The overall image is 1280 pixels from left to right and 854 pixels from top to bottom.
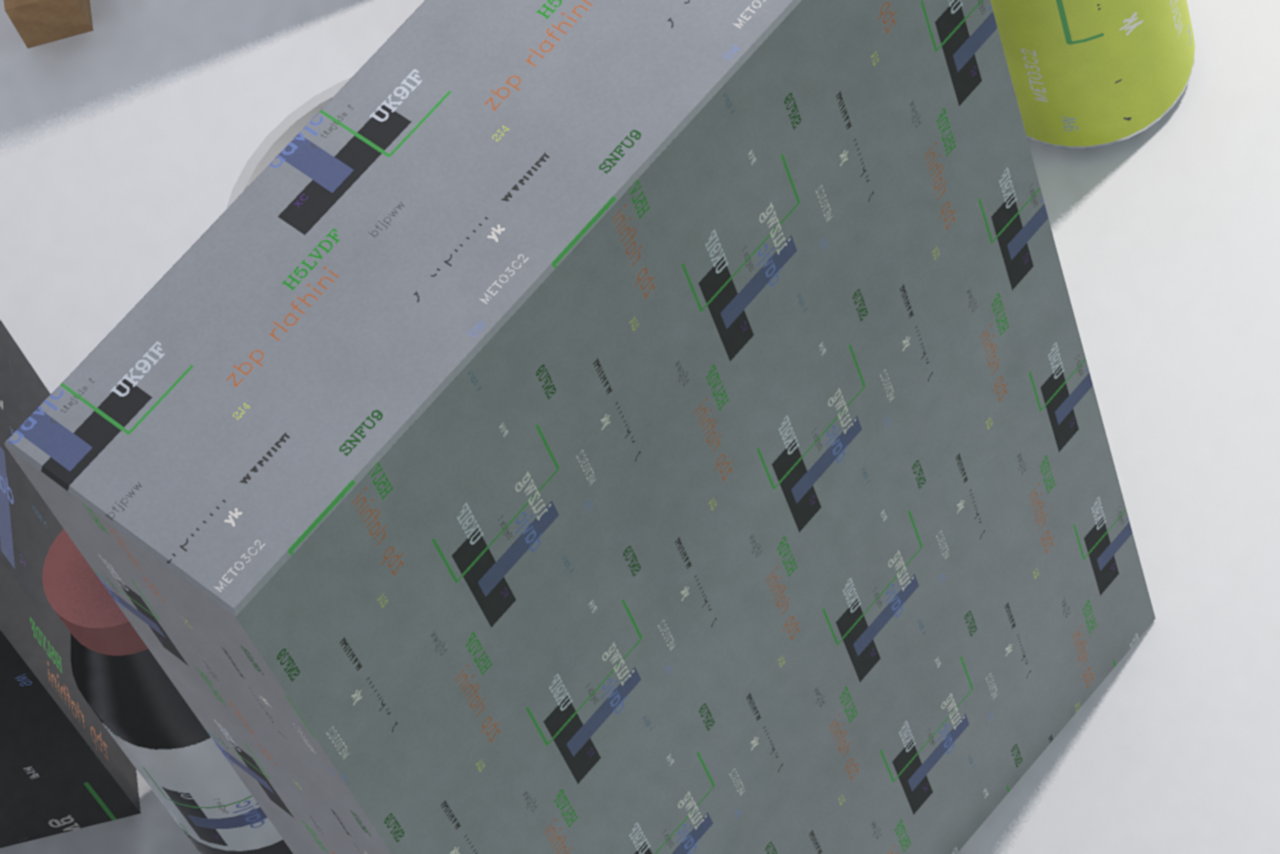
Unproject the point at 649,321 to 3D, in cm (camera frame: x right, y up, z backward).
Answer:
(0.2, 1.8, -75.8)

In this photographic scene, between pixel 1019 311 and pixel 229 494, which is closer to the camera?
pixel 229 494

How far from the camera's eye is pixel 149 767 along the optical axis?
0.974 metres

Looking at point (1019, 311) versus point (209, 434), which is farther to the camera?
point (1019, 311)

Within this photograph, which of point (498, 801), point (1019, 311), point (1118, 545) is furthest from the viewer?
point (1118, 545)

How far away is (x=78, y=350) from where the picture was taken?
1.106 m

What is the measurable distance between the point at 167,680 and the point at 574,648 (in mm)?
172

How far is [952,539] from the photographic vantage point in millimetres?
896

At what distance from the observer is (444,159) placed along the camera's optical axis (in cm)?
74.0

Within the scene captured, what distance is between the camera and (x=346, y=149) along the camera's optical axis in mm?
746

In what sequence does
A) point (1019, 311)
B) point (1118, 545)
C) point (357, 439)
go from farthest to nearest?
point (1118, 545) → point (1019, 311) → point (357, 439)

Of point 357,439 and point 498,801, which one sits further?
point 498,801

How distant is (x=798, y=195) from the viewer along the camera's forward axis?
775mm

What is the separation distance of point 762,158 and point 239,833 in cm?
30.0

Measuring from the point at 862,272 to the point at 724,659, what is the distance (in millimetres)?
86

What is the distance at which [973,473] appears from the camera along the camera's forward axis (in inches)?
34.93

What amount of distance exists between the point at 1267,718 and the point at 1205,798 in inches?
0.93

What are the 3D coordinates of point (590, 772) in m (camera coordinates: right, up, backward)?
(-0.009, -0.065, -0.827)

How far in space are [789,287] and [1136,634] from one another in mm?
235

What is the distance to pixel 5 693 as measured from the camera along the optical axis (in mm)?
976

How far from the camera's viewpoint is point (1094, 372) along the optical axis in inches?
40.81

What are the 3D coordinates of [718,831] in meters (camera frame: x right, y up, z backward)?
(0.016, -0.082, -0.882)

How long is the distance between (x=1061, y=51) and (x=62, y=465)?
372mm
